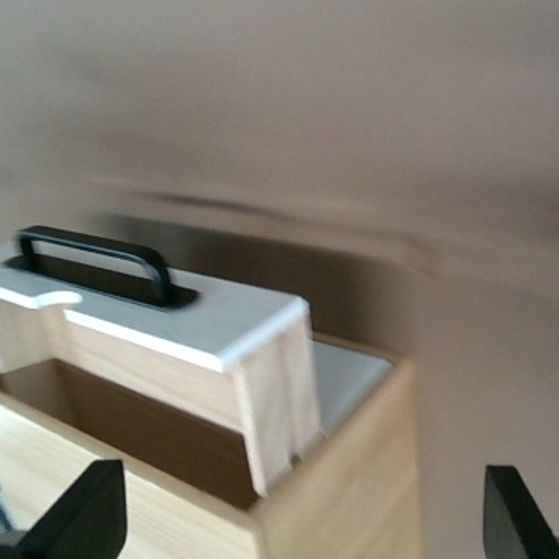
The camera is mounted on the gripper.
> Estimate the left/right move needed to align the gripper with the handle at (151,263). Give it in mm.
Left 114 millimetres
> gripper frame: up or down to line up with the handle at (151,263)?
Up
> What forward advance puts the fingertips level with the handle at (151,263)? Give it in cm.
About 23.2 centimetres
